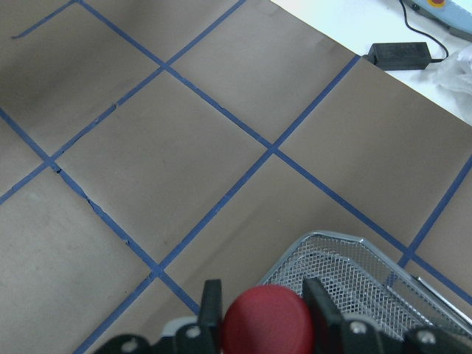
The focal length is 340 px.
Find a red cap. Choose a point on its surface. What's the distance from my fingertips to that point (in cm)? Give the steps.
Where the fingertips would meet: at (262, 300), depth: about 16.0 cm
Red cap: at (268, 321), depth: about 12.4 cm
Forward = object depth - fingertip depth = 12.4 - 16.0 = -3.6 cm
Right of the fingertips: about -0.1 cm
Down from the fingertips: about -0.5 cm
Straight-line distance = sqrt(forward^2 + right^2 + down^2) = sqrt((-3.6)^2 + (-0.1)^2 + (-0.5)^2) = 3.6 cm
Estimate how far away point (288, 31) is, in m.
0.61
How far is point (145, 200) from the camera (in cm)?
48.7
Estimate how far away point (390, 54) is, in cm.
65.2
